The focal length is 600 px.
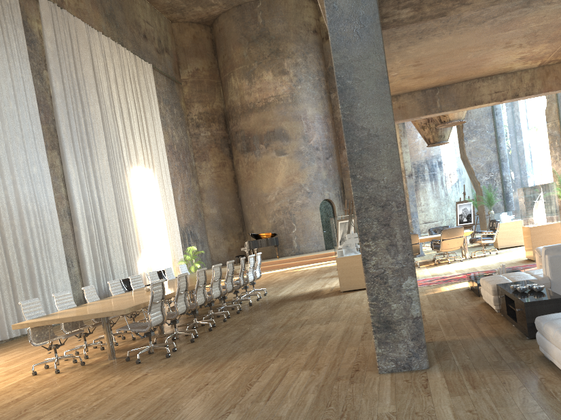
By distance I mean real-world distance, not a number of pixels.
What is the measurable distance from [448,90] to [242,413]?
9.69 m

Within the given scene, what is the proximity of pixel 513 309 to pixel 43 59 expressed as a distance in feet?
47.2

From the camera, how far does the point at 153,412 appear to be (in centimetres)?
506

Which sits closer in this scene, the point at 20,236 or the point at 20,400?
the point at 20,400

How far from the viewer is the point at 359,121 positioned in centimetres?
528

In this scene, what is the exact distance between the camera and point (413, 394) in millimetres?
4496

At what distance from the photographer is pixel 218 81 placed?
29187 millimetres

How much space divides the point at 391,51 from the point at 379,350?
5621mm

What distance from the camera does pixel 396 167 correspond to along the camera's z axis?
5.21 m

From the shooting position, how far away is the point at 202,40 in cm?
2876

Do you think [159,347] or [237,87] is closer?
[159,347]

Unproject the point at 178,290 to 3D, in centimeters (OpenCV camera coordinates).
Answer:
(-149, 117, 859)

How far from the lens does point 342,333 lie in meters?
7.49

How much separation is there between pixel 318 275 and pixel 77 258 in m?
6.77

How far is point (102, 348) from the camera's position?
923 centimetres

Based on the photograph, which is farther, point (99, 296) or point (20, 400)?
point (99, 296)

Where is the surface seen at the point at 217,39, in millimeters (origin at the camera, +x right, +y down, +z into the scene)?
(-2903, -7795, 28661)

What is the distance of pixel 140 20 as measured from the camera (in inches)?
954

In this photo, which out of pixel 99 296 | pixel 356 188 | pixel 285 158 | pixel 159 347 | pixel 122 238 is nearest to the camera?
pixel 356 188

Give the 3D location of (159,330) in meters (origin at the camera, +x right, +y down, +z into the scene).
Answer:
(-2.08, 2.05, 10.05)

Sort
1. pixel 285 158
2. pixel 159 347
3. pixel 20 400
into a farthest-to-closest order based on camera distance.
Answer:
pixel 285 158
pixel 159 347
pixel 20 400

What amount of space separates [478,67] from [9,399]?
378 inches

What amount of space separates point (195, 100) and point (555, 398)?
25712 mm
